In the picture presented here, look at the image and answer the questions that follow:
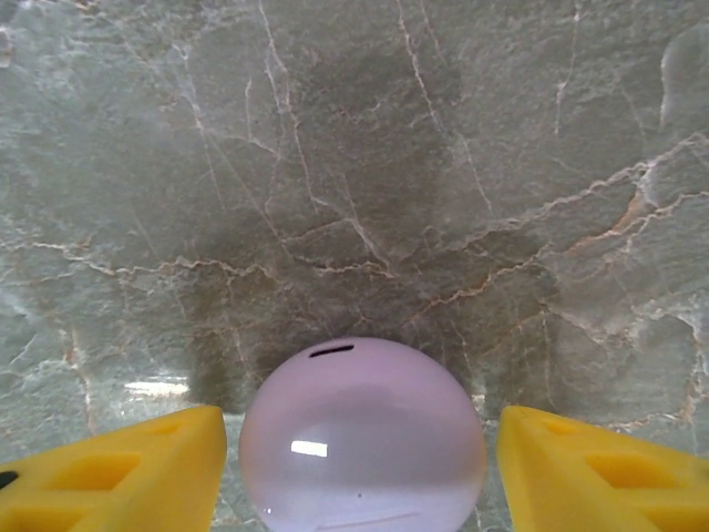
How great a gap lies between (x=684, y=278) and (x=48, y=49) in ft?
0.42

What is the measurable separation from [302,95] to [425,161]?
25 millimetres

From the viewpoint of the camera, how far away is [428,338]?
9.3 cm

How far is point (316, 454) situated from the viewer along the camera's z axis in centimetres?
7.9

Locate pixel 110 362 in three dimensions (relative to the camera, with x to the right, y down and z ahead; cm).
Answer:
(-5.6, 2.3, 9.7)

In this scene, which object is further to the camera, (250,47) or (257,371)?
(257,371)

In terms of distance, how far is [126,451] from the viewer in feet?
0.23

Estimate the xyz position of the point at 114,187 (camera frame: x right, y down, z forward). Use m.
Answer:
(-0.048, -0.015, 0.084)

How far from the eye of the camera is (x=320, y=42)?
2.95 inches

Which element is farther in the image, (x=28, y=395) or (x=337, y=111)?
(x=28, y=395)

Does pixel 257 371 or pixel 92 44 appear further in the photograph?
pixel 257 371

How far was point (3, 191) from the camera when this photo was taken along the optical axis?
8.5 centimetres

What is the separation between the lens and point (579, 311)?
0.294ft

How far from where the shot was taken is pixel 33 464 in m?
0.07

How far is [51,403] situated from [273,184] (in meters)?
0.08

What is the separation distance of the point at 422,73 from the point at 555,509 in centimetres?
7.5

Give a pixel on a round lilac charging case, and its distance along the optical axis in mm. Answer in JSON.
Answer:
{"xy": [362, 377], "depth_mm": 77}

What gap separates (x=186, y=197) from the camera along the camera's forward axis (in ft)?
0.28
